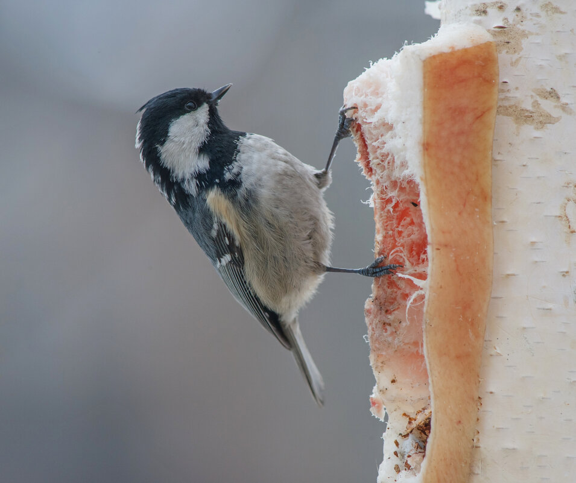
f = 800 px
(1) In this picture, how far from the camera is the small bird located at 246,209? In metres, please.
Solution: ~0.235 metres
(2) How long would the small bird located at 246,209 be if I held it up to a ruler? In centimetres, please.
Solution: ~10.4 centimetres
